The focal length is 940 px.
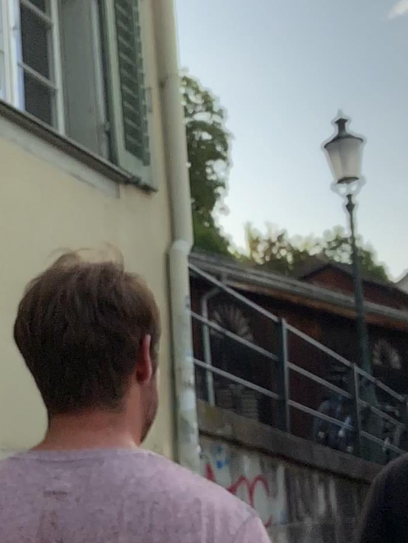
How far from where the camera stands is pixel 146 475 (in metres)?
1.07

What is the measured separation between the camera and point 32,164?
4185 mm

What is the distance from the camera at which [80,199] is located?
15.1 ft

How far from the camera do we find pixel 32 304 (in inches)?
45.9

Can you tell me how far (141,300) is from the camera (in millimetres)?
1245

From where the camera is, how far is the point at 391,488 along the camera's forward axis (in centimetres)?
194

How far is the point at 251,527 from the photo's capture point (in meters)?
1.09

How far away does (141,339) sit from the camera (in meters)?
1.23

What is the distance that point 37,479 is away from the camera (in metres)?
1.07
